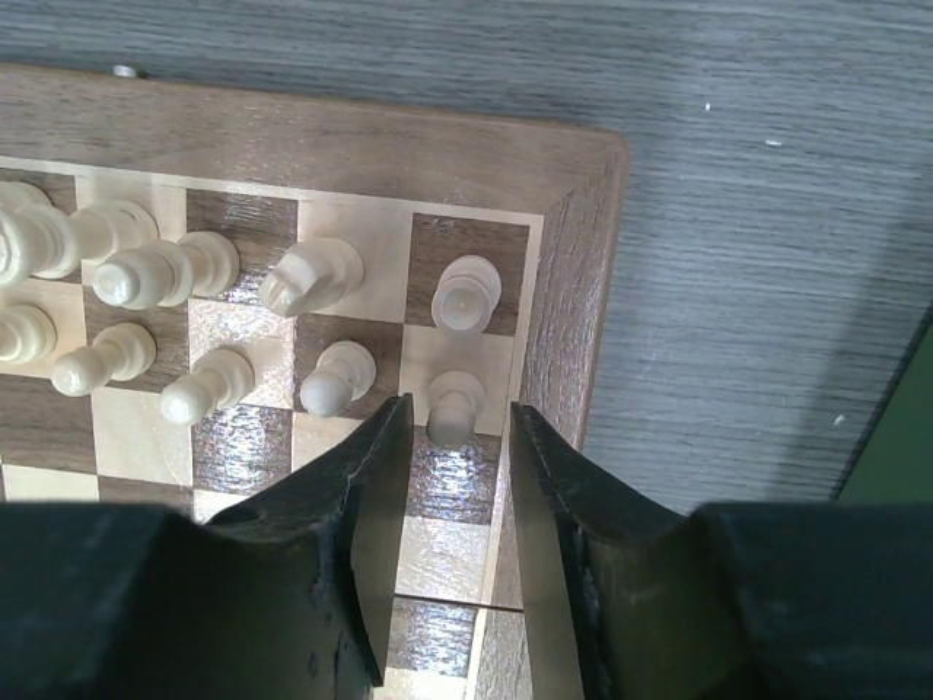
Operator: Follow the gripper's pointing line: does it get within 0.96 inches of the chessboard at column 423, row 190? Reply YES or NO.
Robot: NO.
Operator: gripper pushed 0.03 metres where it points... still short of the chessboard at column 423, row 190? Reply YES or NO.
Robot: YES.
